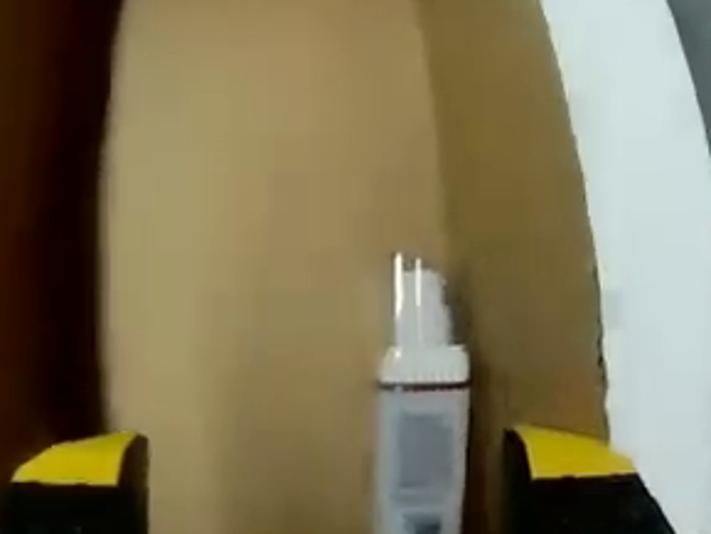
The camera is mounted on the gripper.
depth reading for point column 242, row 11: 186 millimetres
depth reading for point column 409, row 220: 182 millimetres
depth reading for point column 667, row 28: 214 millimetres
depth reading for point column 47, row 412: 146 millimetres
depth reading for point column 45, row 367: 149 millimetres
